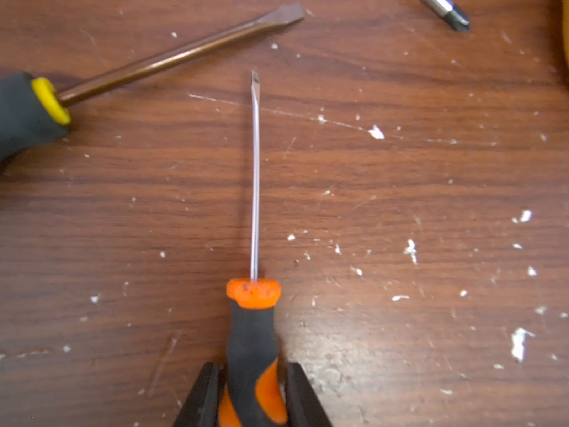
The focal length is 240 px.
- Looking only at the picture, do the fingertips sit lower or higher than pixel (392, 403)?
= higher
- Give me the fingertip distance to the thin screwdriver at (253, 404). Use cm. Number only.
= 2.6
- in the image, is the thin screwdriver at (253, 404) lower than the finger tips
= yes
